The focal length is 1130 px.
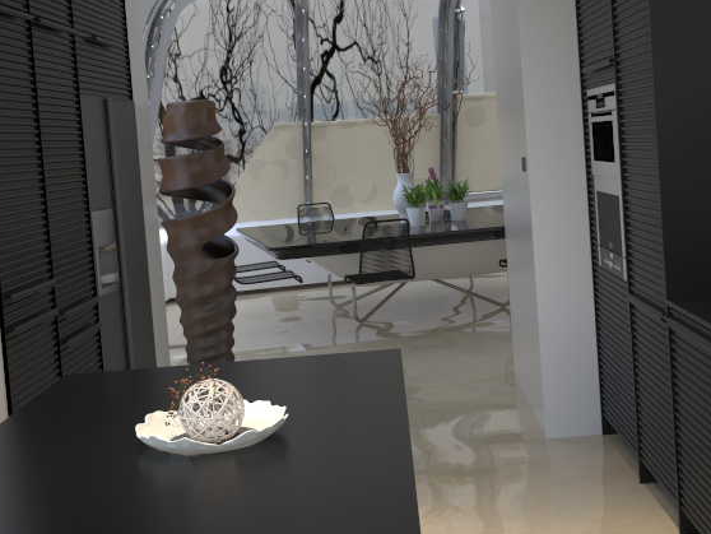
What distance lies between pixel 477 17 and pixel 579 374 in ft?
23.9

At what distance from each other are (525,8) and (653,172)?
1.51 m

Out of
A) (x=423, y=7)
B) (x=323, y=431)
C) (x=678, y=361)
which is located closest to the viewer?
(x=323, y=431)

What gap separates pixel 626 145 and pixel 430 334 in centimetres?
430

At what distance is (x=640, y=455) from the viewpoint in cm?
465

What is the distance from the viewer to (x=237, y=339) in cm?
908

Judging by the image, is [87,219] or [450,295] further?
[450,295]

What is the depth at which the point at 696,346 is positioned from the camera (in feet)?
12.0

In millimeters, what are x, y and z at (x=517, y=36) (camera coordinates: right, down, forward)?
(776, -1102, 5316)

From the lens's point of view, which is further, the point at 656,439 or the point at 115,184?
the point at 115,184

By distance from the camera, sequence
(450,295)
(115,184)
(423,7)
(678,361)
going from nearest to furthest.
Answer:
(678,361)
(115,184)
(450,295)
(423,7)

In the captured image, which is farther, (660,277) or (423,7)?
(423,7)

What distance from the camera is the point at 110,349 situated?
5.57m

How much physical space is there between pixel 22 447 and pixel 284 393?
0.66 metres

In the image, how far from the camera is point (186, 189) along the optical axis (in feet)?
23.5

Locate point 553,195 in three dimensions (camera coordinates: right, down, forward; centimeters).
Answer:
(94, -34, 533)

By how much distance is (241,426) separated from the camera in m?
2.64

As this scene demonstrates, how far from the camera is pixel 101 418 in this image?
285 centimetres

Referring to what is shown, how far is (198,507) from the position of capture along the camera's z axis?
2071 mm

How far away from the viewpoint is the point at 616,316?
194 inches

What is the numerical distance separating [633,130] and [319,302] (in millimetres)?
6728

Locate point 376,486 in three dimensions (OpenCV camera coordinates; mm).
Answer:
(40, 401, 2103)

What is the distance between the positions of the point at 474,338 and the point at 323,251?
4.32ft
